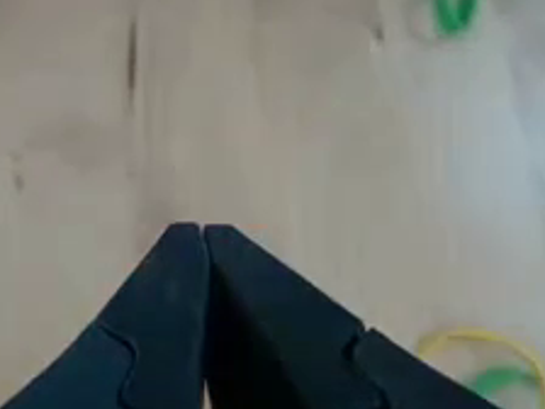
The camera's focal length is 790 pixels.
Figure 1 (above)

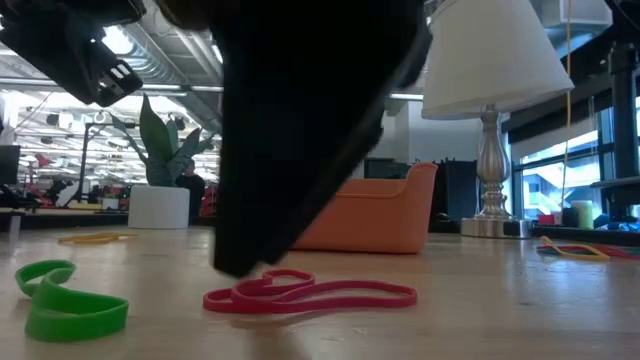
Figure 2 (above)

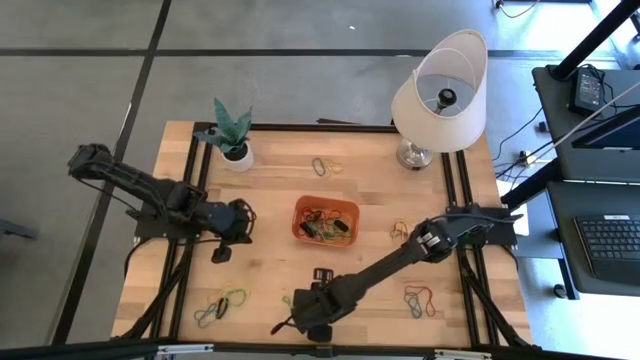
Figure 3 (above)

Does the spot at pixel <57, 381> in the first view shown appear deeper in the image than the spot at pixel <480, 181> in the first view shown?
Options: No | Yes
No
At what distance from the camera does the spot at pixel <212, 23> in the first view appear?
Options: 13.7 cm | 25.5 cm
25.5 cm
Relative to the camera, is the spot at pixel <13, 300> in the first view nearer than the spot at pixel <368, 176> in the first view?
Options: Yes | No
Yes
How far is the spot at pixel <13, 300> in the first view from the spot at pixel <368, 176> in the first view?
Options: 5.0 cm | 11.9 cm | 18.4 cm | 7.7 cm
11.9 cm
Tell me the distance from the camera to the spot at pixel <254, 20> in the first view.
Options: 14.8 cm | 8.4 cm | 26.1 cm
26.1 cm
